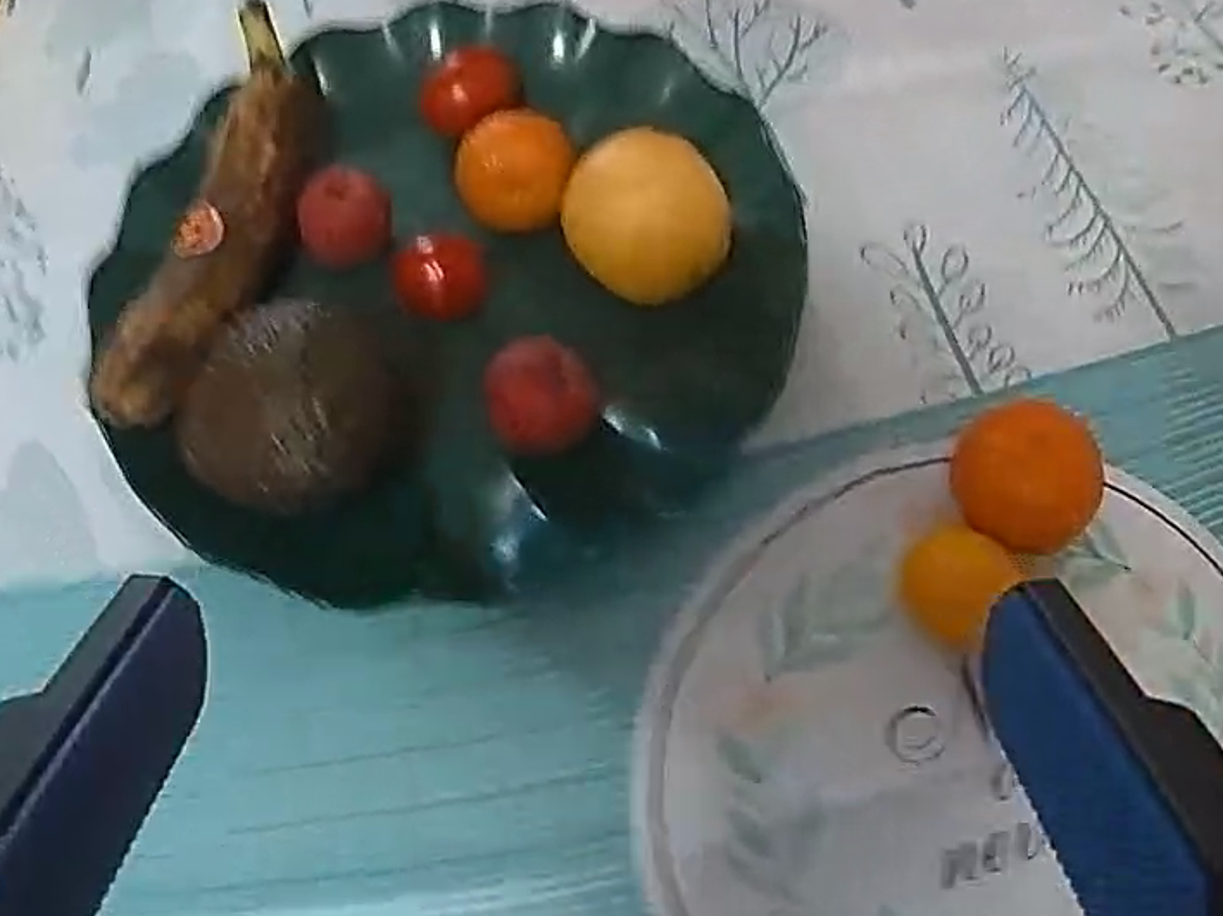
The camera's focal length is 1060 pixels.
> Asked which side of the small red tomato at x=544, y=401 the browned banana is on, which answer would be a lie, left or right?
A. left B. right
B
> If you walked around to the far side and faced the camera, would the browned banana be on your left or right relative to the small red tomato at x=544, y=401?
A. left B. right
B
